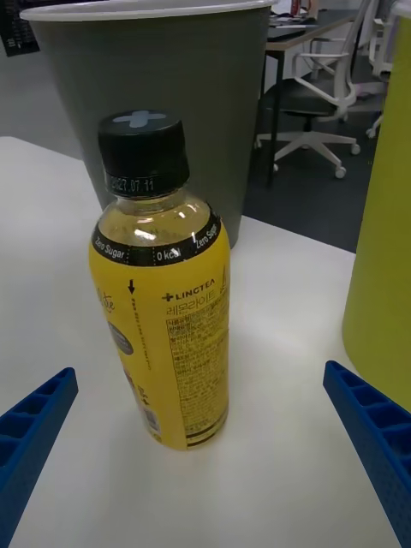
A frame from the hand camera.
Looking at this photo, is pixel 157,363 farther from the camera than pixel 13,194?
no

Tell me the distance between the camera and pixel 175,66. (in centimeters)
Roughly 22.7 cm from the viewpoint.

In this picture, how far from the camera is pixel 122,415? (in centimeters)
It's 25.1 cm away.

Estimate the camera's range to pixel 184,378. (in centimeters)
17.0 cm, roughly.

How much extra distance from the camera does pixel 304,164 have compared with pixel 386,419? (in centimeters)
207.9 cm behind.

